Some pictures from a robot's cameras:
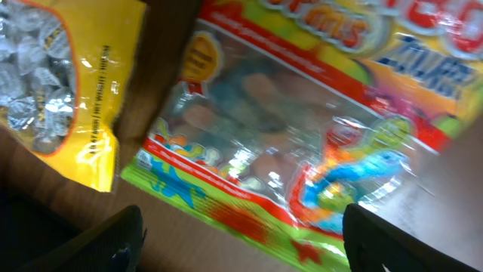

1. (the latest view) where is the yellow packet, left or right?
left
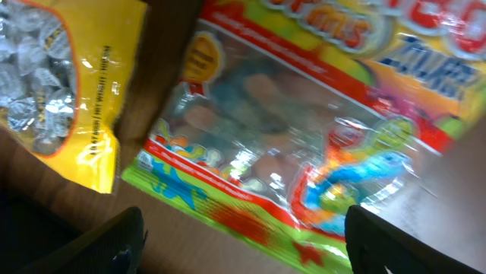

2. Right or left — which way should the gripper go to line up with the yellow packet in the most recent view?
left
